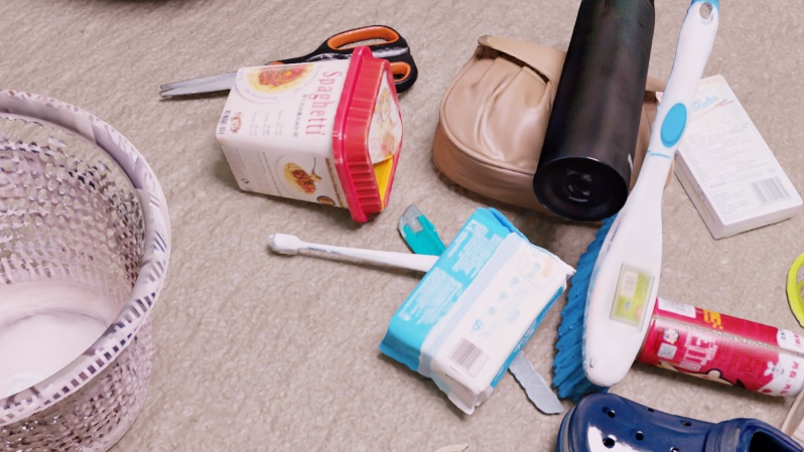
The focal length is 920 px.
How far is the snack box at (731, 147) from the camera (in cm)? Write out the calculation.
Endpoints: (701, 80), (786, 219)
Physical span ≈ 15.0 cm
Span in the image = √((786 - 701)² + (219 - 80)²) = 163 px
Distance = focal length · physical span / span in the image = 920 · 15.0 / 163 = 84.7 cm
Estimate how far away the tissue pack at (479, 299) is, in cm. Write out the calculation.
Endpoints: (473, 213), (473, 412)
Physical span ≈ 15.0 cm
Span in the image = 412 - 213 = 199 px
Distance = focal length · physical span / span in the image = 920 · 15.0 / 199 = 69.3 cm
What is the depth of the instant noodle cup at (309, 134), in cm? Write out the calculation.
Endpoints: (215, 134), (402, 134)
Physical span ≈ 15.2 cm
Span in the image = 402 - 215 = 187 px
Distance = focal length · physical span / span in the image = 920 · 15.2 / 187 = 74.8 cm
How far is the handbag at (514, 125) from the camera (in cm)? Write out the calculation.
Endpoints: (440, 100), (641, 160)
Physical span ≈ 17.9 cm
Span in the image = √((641 - 440)² + (160 - 100)²) = 210 px
Distance = focal length · physical span / span in the image = 920 · 17.9 / 210 = 78.4 cm
